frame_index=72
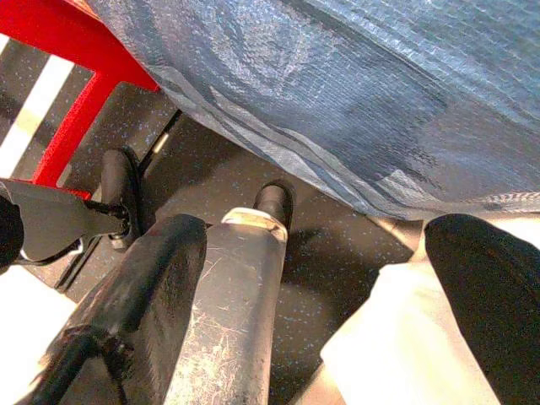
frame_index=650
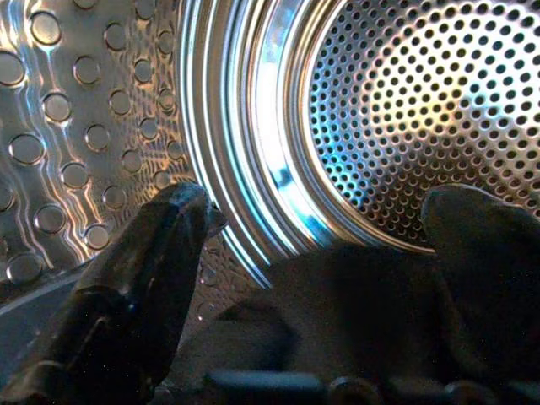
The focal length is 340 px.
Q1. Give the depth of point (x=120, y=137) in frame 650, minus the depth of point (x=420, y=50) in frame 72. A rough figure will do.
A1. 225 mm.

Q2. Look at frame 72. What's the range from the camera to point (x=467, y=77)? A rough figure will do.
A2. Around 100 mm.

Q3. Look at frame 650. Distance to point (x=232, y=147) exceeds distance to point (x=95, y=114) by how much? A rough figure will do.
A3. Around 122 mm.

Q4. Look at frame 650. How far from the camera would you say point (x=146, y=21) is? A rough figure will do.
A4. Around 329 mm.

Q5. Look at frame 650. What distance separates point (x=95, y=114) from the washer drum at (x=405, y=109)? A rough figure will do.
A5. Around 312 mm.

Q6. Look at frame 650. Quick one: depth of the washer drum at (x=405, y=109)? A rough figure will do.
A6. Around 374 mm.

